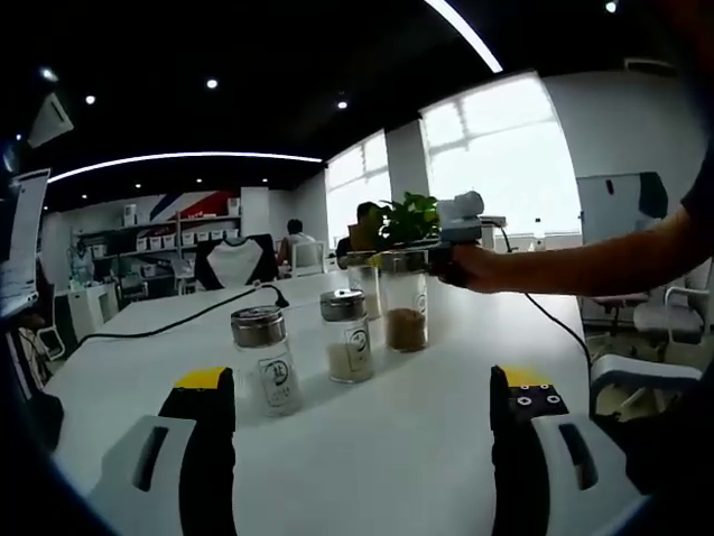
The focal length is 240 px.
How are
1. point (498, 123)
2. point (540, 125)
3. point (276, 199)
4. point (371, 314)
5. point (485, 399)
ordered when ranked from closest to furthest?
1. point (485, 399)
2. point (371, 314)
3. point (540, 125)
4. point (498, 123)
5. point (276, 199)

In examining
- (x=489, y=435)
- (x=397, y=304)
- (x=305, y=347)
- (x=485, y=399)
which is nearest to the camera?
(x=489, y=435)

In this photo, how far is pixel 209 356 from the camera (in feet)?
0.881

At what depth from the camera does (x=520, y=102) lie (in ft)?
5.114

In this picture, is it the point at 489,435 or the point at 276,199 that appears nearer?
the point at 489,435

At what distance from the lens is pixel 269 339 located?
157mm

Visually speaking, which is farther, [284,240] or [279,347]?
[284,240]

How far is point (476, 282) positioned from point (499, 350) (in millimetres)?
111

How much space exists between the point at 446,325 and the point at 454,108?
2.926 meters

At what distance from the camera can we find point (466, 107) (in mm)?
2066

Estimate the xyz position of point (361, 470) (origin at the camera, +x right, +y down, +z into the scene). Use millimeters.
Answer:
(1, 122, 103)

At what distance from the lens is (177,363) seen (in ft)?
0.760

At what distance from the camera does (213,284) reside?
3.364 ft

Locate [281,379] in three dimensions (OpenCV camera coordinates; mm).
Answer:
(-58, 85, 160)

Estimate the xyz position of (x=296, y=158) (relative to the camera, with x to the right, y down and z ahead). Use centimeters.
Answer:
(-104.8, -186.7, 364.9)

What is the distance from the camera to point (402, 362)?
0.245 m

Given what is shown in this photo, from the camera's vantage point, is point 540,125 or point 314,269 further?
point 314,269

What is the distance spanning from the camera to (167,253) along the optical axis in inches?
139.23

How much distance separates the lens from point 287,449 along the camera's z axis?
12.2cm

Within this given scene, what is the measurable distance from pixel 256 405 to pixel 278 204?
18.052 feet

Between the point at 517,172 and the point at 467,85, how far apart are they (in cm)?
120.2

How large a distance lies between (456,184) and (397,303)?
258.8cm

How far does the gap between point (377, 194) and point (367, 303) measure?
320.5cm
